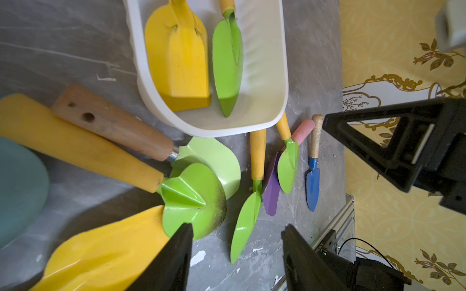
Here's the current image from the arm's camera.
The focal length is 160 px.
Suppose scene points in front of the lens get negative z values. Which object's z is the maximum of the two, the purple shovel near <274, 192> or the yellow shovel near <175, 33>?
the yellow shovel
Suppose a pointer is wrongly resting on the green blade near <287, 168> instead of the yellow shovel near <175, 33>. To fix it, should it slide left or right in the picture?
left
Which direction, left or right from the camera's perspective, does the green blade travel if someone pushes it directly toward the yellow shovel near <175, 33>?
left
If this image were spun half a turn, would the gripper appear left of the purple shovel near <274, 192>?
no
Would the green blade take up less of the picture if it were relocated to the yellow shovel near <175, 33>'s position?
no
